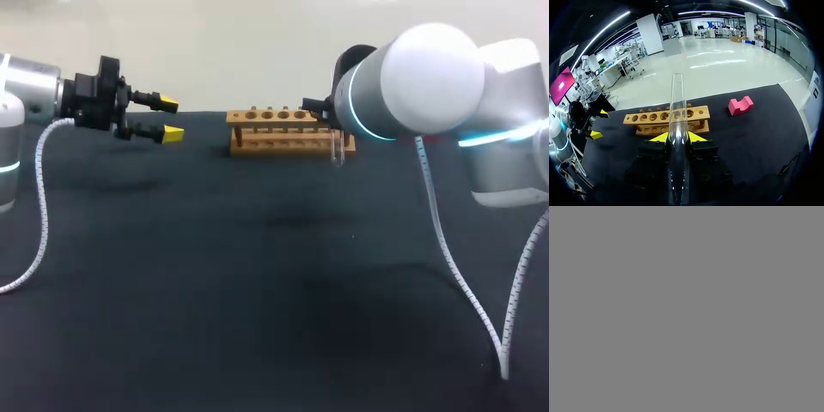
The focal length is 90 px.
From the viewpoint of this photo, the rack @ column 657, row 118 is 0.21 meters away.
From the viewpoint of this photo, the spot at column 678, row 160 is 0.09 meters away.
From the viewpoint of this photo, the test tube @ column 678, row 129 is 0.11 meters away.
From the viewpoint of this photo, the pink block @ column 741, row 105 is 0.25 meters away.
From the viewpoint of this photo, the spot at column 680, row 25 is 4.65 meters away.
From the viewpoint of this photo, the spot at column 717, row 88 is 1.56 meters away.
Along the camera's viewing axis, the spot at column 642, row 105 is 1.59 meters out.
